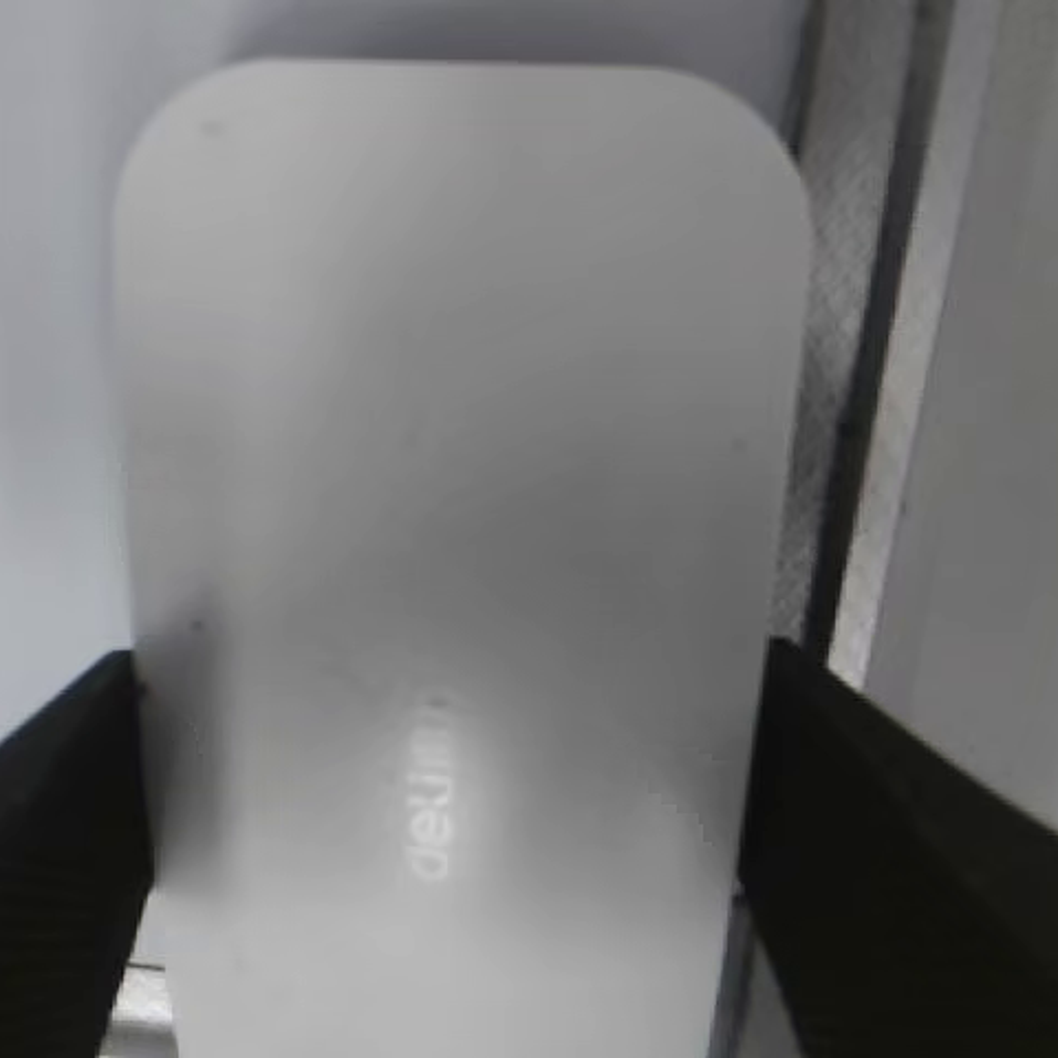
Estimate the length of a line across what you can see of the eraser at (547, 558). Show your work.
True size ≈ 5.9 cm
Edges: (133, 558), (772, 558)
Size in the image = 772 − 133 = 639 px
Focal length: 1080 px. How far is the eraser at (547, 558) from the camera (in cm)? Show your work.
Depth = focal length × true size / size in the image = 1080 × 5.9 / 639 = 10.0 cm
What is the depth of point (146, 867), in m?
0.112
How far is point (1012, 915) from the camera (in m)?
0.069
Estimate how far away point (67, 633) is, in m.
0.155
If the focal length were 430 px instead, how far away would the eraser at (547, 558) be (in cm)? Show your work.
Depth = focal length × true size / size in the image = 430 × 5.9 / 639 = 4.0 cm
